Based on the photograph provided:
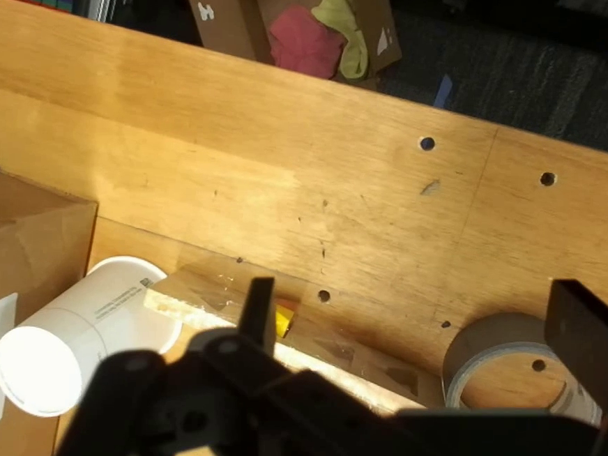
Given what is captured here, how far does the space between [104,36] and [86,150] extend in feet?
0.283

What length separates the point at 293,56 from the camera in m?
0.938

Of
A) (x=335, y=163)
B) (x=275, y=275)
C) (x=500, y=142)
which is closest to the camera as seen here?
(x=500, y=142)

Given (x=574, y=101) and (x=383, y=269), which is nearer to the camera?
(x=383, y=269)

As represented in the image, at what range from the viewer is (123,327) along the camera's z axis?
0.344 meters

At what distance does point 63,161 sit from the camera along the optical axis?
0.404 m

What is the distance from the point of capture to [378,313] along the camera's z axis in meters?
0.374

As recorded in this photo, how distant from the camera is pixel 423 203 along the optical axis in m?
0.348

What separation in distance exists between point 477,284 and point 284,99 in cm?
18.6

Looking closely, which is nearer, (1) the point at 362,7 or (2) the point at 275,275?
(2) the point at 275,275

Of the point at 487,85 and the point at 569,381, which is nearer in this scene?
the point at 569,381

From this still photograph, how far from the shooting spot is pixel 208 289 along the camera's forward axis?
14.88 inches

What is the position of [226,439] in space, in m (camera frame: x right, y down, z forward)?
(-0.017, 0.048, 0.116)

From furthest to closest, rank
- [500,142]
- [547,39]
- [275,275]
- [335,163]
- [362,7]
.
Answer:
[547,39]
[362,7]
[275,275]
[335,163]
[500,142]

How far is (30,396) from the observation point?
32.1cm

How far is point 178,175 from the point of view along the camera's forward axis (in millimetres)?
385

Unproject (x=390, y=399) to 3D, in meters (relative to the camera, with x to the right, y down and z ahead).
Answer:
(0.055, 0.110, 0.327)

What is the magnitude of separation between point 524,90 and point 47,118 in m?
1.062

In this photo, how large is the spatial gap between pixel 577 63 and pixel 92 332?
1.175m

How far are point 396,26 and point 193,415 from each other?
3.964 feet

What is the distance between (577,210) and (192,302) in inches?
10.30

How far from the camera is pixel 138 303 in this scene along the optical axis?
0.362 metres

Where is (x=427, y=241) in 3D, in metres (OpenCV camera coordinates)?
(0.086, 0.009, 0.354)
